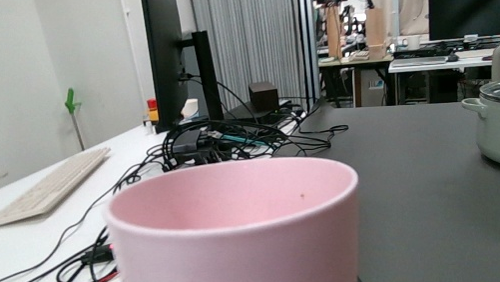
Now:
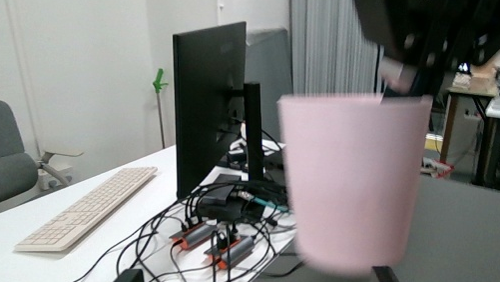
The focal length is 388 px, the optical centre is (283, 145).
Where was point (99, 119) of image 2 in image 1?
[10, 150]
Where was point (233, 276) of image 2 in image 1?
hidden
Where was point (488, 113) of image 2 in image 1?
[390, 70]
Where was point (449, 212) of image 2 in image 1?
[390, 120]
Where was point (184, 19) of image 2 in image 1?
[87, 32]
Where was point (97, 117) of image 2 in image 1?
[7, 148]
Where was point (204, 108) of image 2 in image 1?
[166, 46]
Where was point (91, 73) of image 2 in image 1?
out of view
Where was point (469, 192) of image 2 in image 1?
[399, 109]
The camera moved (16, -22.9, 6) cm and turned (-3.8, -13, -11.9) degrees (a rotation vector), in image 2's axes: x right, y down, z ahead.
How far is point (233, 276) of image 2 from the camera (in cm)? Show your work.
In image 1: hidden, so can't triangulate
Depth ~ 77.0 cm
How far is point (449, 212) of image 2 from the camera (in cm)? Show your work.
In image 1: (390, 120)
Lens distortion: small
With the camera's turn undone = (390, 120) rotated by (3.8, 13, 11.9) degrees = (499, 125)
Parallax in y = 125 - 212 = -87 px
Pixels from centre = 125 - 145 = -20 px
Depth = (focal length * move down - pixels from centre * move ahead) / parallax = (388 * (-22.9) - (-20) * 6) / (-87) = (-8885.2 - (-120)) / (-87) = -8765.2 / (-87) = 100.7 cm
